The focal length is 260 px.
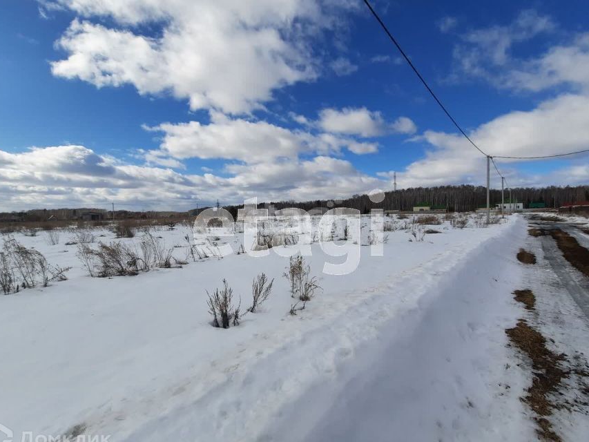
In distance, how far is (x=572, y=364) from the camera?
8.91ft

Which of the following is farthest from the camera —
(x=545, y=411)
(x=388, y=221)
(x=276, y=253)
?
(x=388, y=221)

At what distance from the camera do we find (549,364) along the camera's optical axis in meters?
2.73

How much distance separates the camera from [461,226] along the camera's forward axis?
18915 mm

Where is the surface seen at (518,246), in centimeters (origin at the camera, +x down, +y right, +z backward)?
(99, 868, -1040)

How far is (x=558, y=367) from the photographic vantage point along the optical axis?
266cm

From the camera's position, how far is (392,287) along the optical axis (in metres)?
4.61

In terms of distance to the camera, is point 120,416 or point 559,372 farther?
point 559,372

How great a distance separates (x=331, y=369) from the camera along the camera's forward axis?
91.5 inches

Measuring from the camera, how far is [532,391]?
2.37m

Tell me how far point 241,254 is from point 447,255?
6.15 m

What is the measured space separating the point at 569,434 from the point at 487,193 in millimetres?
24898

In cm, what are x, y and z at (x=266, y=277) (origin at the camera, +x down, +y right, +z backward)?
(123, -60, -565)

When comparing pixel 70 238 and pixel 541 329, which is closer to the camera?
pixel 541 329

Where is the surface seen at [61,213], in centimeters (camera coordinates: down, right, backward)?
(-137, -4549, -5061)

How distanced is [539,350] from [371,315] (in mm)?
1798

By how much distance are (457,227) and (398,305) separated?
1775 centimetres

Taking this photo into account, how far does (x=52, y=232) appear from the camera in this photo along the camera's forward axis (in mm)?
17341

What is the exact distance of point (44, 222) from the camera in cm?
2641

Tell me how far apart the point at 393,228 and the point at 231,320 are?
591 inches

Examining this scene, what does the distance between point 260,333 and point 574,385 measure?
301 cm

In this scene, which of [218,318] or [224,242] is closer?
[218,318]

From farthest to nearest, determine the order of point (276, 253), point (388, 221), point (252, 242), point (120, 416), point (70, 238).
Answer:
point (388, 221) > point (70, 238) > point (252, 242) > point (276, 253) > point (120, 416)
